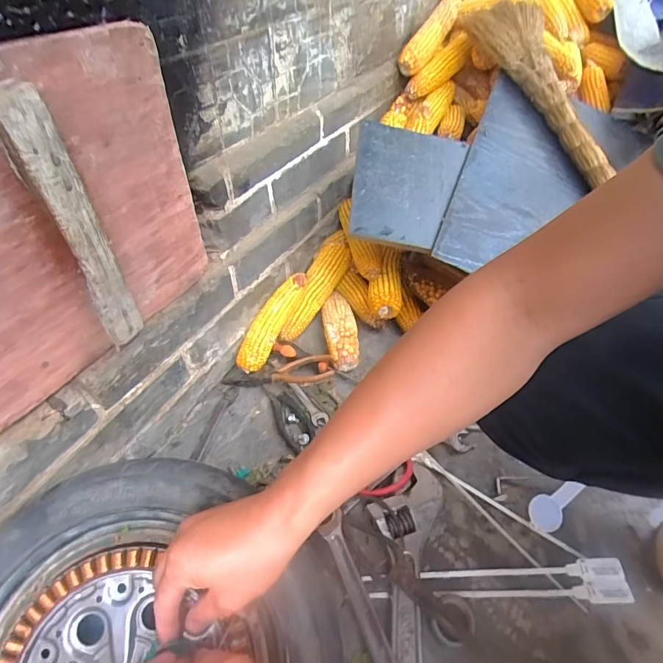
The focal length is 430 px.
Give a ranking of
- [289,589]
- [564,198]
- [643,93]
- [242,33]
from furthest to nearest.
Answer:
[643,93]
[564,198]
[242,33]
[289,589]

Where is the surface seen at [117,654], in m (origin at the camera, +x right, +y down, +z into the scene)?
(-0.178, 0.269, 0.356)

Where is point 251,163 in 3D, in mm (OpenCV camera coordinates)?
(-112, -236, 601)

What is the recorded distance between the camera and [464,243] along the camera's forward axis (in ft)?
2.088

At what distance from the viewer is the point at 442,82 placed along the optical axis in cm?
90.4

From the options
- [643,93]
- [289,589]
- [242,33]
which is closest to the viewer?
[289,589]

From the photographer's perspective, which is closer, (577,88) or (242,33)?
(242,33)

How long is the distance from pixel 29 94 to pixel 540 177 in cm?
70.9

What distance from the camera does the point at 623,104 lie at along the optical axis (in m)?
0.837

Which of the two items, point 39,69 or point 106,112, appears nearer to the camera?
point 39,69

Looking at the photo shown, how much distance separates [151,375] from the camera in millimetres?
549

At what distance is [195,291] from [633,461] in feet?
1.681

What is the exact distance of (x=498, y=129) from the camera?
0.746 meters

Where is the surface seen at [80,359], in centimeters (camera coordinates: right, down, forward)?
(-27.7, 3.1, 47.1)

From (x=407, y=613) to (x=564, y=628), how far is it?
17.1cm

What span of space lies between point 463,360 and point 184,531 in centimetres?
24.7

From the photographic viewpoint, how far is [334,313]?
73.7 cm

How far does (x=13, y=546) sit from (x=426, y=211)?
63.1cm

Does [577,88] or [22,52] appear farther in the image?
[577,88]

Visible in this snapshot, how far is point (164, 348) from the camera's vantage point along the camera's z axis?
0.552 metres

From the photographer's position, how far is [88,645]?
1.172 feet

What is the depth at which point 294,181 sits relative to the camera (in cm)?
70.3

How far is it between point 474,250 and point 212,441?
0.479 meters
